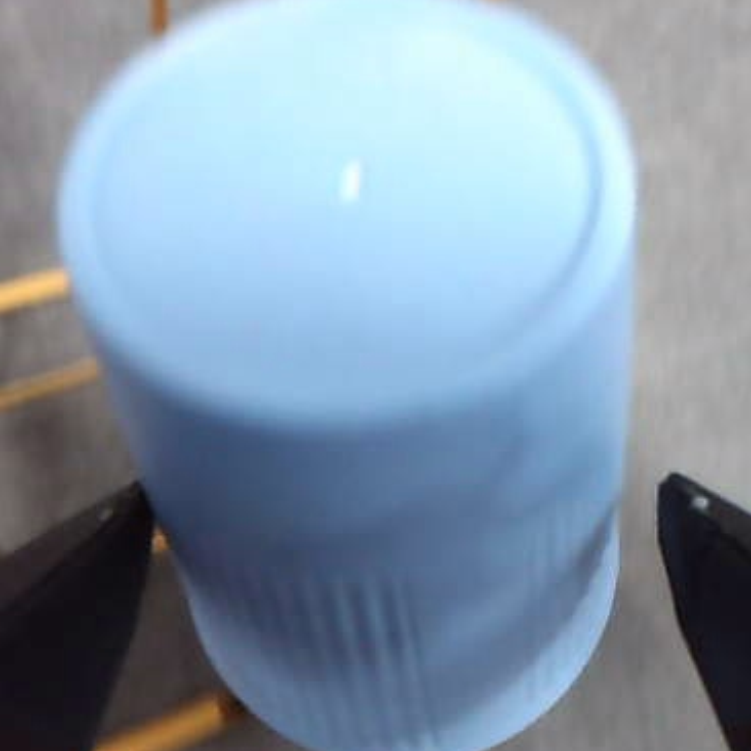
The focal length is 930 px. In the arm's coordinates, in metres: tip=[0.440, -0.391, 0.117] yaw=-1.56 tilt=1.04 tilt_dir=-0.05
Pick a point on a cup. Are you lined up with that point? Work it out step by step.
Cup: pixel (351, 343)
Spot straight below the gripper: (406, 509)
Offset right in the picture ≈ -0.010 m
Offset up in the picture ≈ -0.011 m, ignoring height (the point only appears above the landing spot because of the viewpoint)
Picture right, in the arm's axes = (cos(yaw), sin(yaw)) = (cos(-1.56), sin(-1.56)) = (0.011, -1.000)
Picture up, in the arm's axes = (-sin(yaw), cos(yaw)) = (1.000, 0.011)
Move = offset right × picture right + offset up × picture up = -0.010 × (0.011, -1.000) + (-0.011) × (1.000, 0.011) = (-0.011, 0.010) m
Target = tip + move = (0.440, -0.391) + (-0.011, 0.010) = (0.429, -0.381) m
Distance to move = √((-0.011)² + 0.010²) = 0.015 m
Lined up (within 0.02 m)? 0.015 < 0.02, so yes
